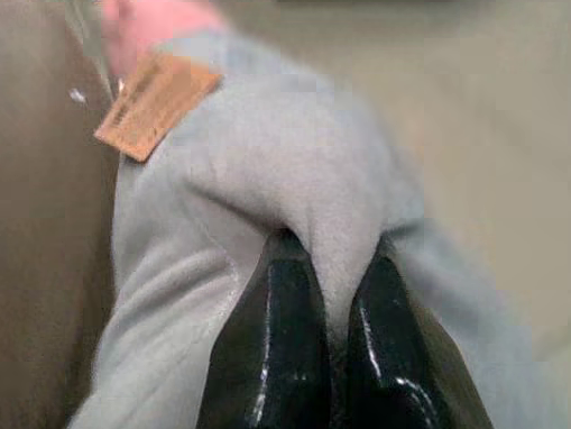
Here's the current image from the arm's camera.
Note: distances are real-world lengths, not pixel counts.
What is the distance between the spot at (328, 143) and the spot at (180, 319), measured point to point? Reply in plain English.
The Euclidean distance from the spot at (328, 143) to the spot at (180, 319) measures 0.05 metres.
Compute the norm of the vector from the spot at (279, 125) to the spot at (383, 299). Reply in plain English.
Going straight from the spot at (279, 125) to the spot at (383, 299) covers 0.05 metres.
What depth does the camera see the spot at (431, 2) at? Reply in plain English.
The camera depth at the spot at (431, 2) is 0.81 metres.
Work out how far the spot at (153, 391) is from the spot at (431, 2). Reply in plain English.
The Euclidean distance from the spot at (153, 391) to the spot at (431, 2) measures 0.88 metres.
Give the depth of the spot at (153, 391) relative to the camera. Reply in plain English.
The spot at (153, 391) lies at roughly 0.09 metres from the camera.
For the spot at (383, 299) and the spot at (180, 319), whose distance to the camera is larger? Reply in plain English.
Of the spot at (383, 299) and the spot at (180, 319), the one with the larger depth is the spot at (180, 319).
